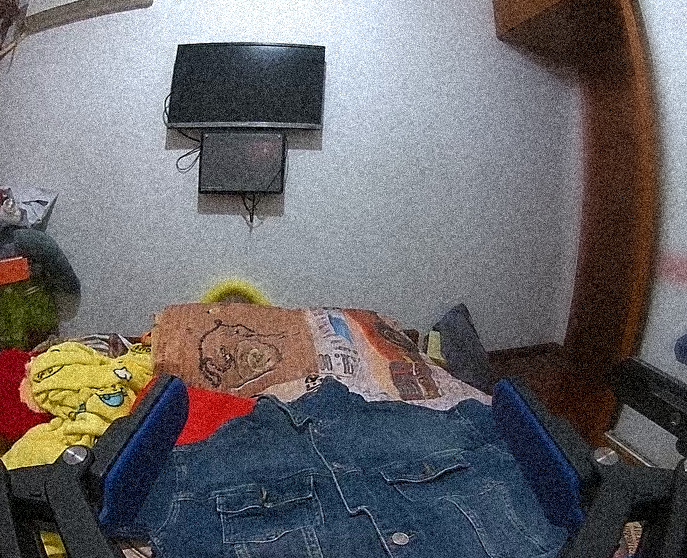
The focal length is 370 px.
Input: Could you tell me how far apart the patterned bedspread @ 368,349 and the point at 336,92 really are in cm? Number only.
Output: 130
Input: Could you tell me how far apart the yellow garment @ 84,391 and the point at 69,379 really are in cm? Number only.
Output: 5
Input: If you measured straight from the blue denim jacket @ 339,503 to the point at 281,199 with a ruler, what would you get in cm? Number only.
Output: 149
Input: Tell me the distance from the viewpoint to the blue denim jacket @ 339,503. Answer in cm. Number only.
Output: 37
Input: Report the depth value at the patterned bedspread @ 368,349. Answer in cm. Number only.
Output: 94
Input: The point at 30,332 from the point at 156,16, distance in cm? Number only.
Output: 167
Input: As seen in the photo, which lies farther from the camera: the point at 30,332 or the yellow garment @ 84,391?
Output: point at 30,332
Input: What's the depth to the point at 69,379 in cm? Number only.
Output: 55
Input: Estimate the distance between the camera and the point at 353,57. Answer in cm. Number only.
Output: 160
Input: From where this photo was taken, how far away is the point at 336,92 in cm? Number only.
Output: 162
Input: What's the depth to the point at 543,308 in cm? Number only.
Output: 217
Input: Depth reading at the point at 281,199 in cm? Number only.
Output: 168
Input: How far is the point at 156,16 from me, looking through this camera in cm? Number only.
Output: 133
